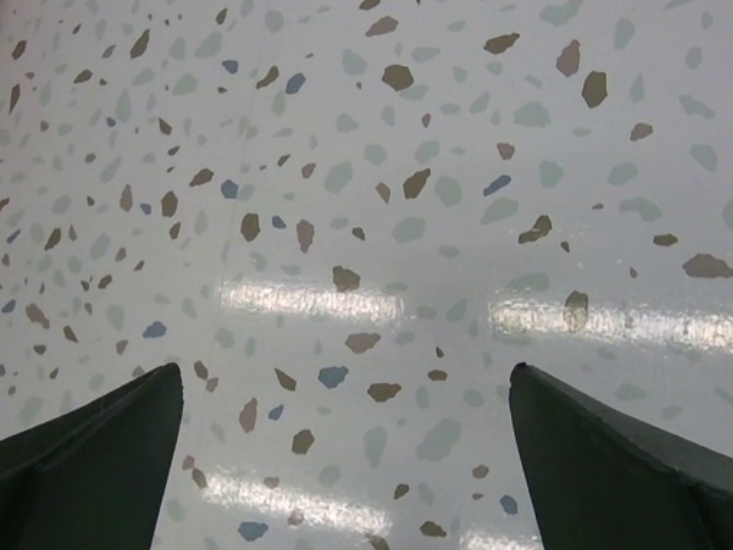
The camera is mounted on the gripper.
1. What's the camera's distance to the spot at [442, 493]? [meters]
0.288 m
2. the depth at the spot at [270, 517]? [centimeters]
31.8 cm
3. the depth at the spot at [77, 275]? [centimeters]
41.1 cm
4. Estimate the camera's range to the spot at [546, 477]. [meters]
0.121 m
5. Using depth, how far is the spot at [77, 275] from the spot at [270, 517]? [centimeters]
23.1 cm
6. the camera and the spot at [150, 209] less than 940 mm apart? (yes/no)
Yes
